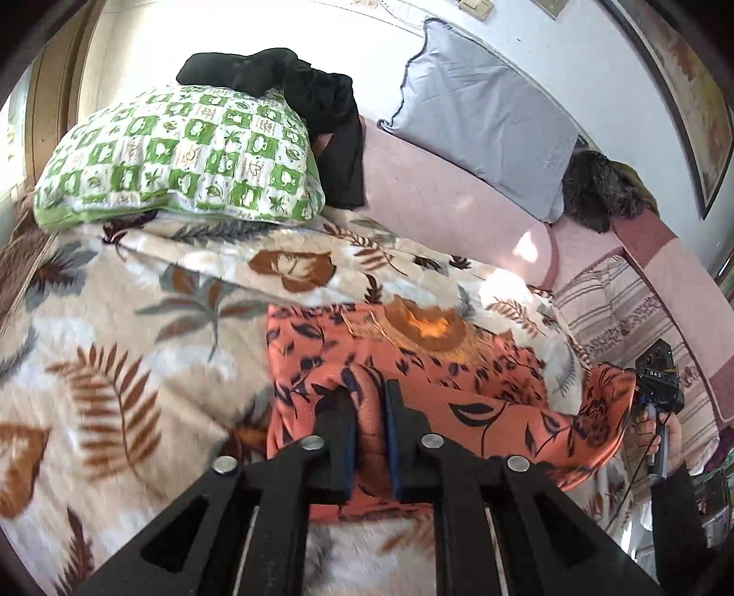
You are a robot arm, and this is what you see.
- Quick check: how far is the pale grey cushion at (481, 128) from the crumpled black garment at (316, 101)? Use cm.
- 41.5 centimeters
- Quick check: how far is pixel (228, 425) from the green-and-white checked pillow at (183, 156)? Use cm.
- 33.6 centimeters
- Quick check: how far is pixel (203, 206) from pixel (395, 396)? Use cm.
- 37.8 centimeters
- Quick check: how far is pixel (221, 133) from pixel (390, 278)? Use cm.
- 36.6 centimeters
